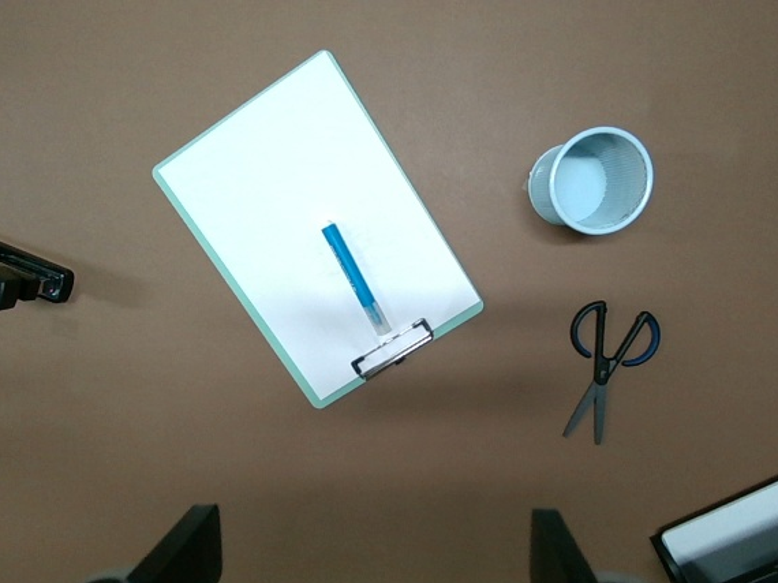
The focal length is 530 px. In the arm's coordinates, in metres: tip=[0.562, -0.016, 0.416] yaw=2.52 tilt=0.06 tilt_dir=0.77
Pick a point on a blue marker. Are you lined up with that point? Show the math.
Blue marker: pixel (332, 232)
Going straight down, the gripper lands at: (405, 318)
Gap right in the picture ≈ -0.073 m
Gap up in the picture ≈ 0.093 m
Picture right, in the arm's axes = (cos(yaw), sin(yaw)) = (cos(2.52), sin(2.52)) = (-0.813, 0.582)
Picture up, in the arm's axes = (-sin(yaw), cos(yaw)) = (-0.582, -0.813)
Move = gap right · picture right + gap up · picture up = -0.073 · (-0.813, 0.582) + 0.093 · (-0.582, -0.813) = (0.005, -0.118) m
Target = tip + move = (0.562, -0.016) + (0.005, -0.118) = (0.567, -0.134) m
Distance to move = √(0.005² + (-0.118)²) = 0.118 m
Lined up (within 0.02 m)? 0.118 ≥ 0.02, so no
